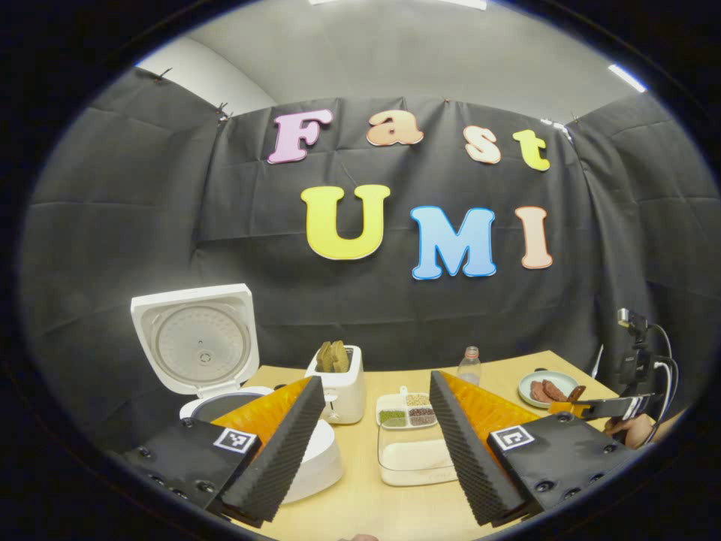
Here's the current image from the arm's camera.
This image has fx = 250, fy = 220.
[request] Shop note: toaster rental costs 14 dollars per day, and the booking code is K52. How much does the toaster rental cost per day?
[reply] The toaster rental costs 14 dollars per day.
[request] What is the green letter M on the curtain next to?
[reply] The M is blue; it's between the U and the I.
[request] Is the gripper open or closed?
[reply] It's open.
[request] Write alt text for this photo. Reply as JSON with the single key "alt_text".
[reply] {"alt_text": "Fisheye view past two gripper fingers of a light wooden table with kitchen items, in front of a black curtain with colourful letters"}
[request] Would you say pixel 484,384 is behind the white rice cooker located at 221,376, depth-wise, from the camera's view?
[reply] yes
